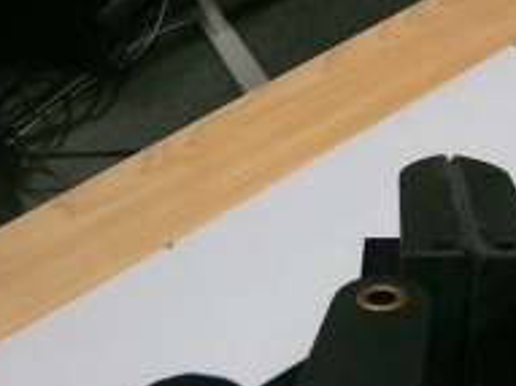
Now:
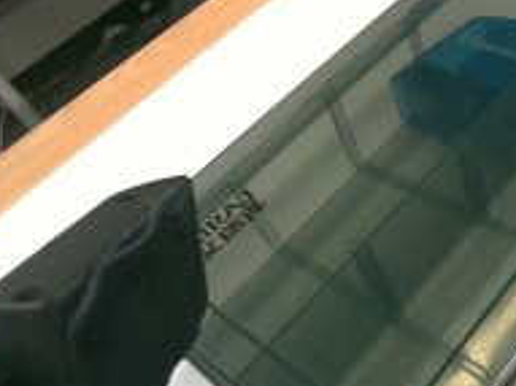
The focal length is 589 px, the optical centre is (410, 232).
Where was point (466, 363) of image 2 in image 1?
out of view
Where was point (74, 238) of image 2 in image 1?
on the gripper
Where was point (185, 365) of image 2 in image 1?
out of view
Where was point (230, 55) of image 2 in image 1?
out of view
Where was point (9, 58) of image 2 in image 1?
out of view
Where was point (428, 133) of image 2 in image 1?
out of view
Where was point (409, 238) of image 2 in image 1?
out of view
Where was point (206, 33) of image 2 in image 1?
[490, 9]
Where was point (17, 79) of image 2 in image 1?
out of view
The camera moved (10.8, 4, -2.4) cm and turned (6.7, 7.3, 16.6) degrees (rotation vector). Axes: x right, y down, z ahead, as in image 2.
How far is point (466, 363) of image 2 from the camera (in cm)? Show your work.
Same point in image 1: out of view, so can't triangulate
Depth ≈ 17.8 cm
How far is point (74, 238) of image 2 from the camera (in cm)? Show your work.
Same point in image 1: it moves with the camera, so can't triangulate
Depth ≈ 7.7 cm
